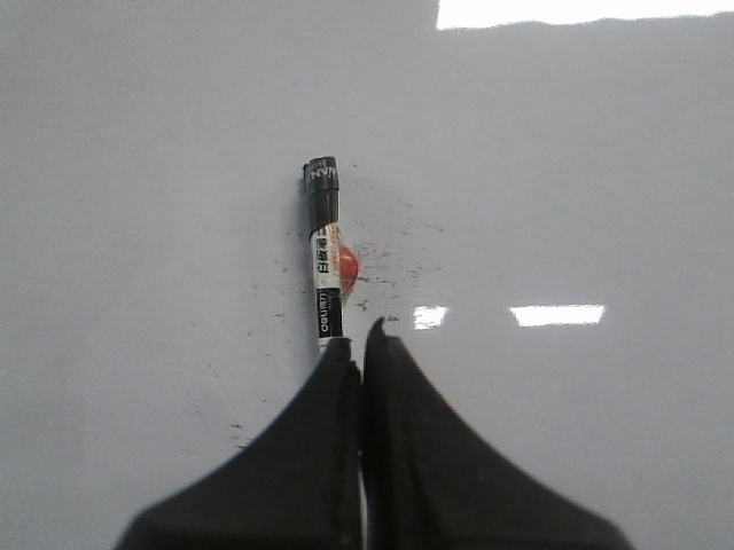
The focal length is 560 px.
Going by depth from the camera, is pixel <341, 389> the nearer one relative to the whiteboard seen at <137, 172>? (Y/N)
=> Y
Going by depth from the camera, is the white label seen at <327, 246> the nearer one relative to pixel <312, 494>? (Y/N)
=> N
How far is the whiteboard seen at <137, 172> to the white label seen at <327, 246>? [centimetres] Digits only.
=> 13.8
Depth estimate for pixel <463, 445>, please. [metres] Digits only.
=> 0.079
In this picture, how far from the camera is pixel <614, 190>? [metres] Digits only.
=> 0.359
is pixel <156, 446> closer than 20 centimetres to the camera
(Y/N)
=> N
